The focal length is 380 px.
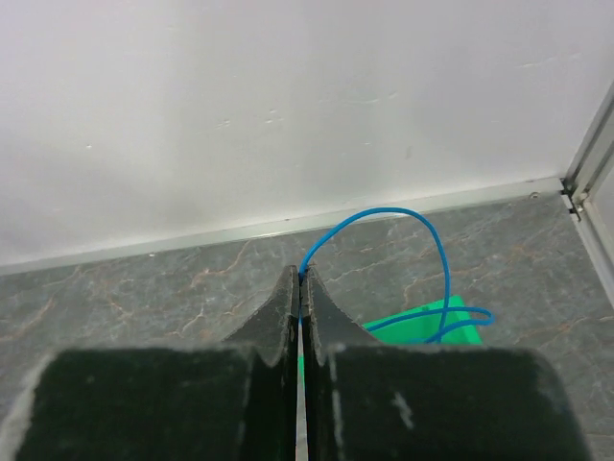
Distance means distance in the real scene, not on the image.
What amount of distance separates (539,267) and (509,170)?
13.4cm

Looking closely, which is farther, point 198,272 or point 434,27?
point 198,272

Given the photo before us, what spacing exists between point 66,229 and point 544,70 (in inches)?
26.61

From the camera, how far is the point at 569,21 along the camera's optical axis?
329 mm

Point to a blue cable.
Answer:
[441, 250]

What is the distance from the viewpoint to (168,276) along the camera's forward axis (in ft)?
1.849

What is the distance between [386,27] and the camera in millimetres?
333

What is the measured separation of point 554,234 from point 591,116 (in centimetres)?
13.7

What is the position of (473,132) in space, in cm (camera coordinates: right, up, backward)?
(19.5, 11.5, -43.3)

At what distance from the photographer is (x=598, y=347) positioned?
1.232 feet

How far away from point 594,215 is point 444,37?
0.999 feet

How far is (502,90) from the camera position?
1.268 feet

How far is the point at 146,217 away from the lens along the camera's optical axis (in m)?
0.566

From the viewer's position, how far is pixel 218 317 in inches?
19.90

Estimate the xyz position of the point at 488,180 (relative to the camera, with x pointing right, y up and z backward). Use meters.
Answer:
(0.246, 0.068, -0.501)

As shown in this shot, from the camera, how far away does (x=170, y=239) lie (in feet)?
1.970

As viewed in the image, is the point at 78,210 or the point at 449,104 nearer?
the point at 449,104

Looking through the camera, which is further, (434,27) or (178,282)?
(178,282)
